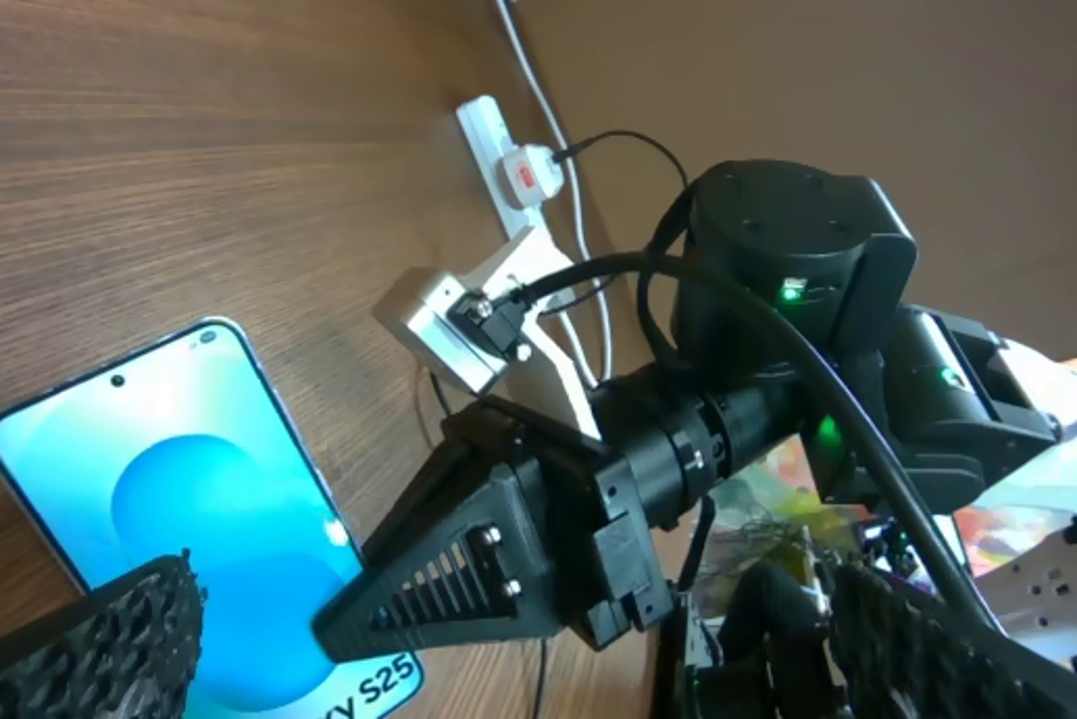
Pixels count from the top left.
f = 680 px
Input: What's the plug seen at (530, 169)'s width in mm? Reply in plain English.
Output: Width-wise, the plug seen at (530, 169) comes in at 46mm.
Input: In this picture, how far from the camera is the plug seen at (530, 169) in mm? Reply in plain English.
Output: The plug seen at (530, 169) appears at a camera distance of 567mm.
